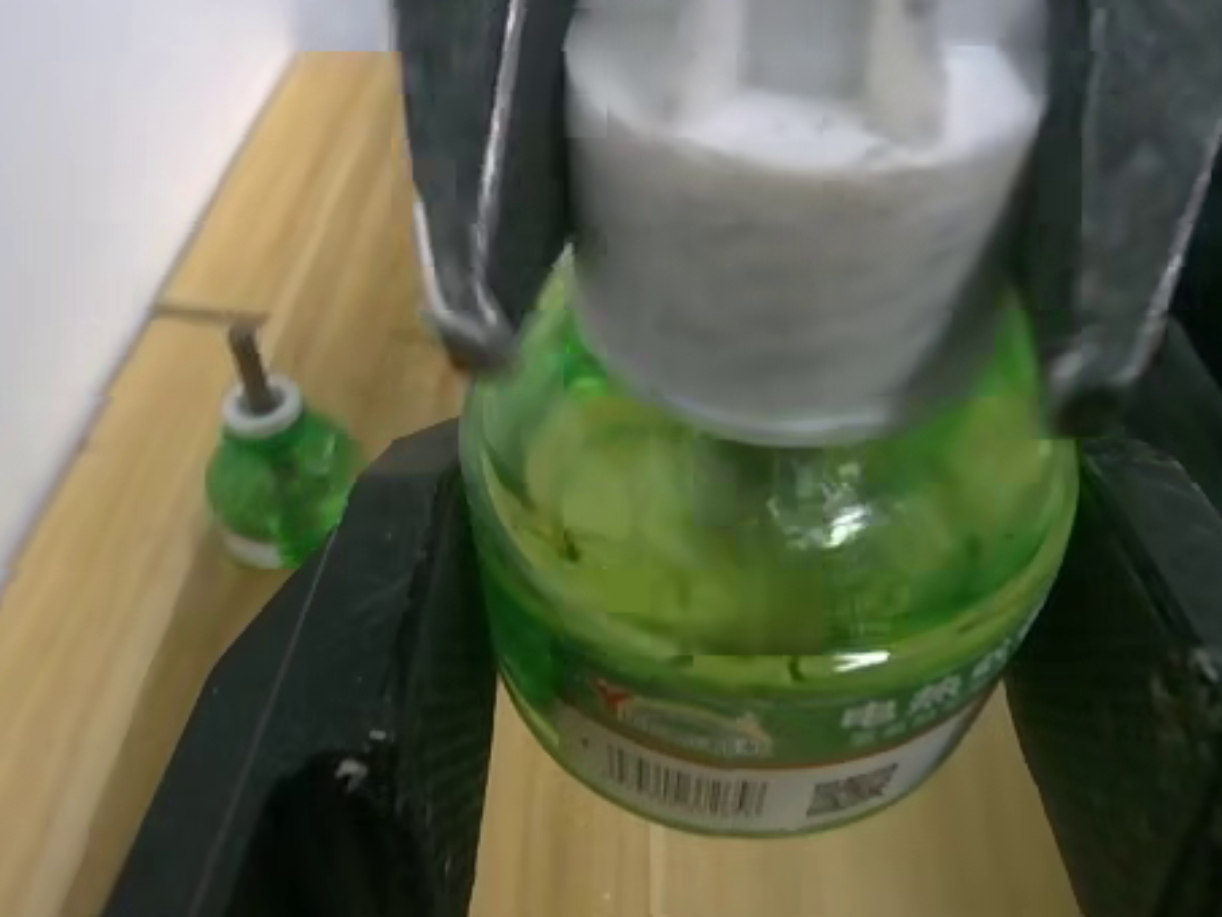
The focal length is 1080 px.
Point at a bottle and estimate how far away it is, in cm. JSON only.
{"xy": [753, 637], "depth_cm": 6.1}
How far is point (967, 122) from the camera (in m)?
0.049
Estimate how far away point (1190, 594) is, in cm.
6.3
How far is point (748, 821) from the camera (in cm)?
7.1
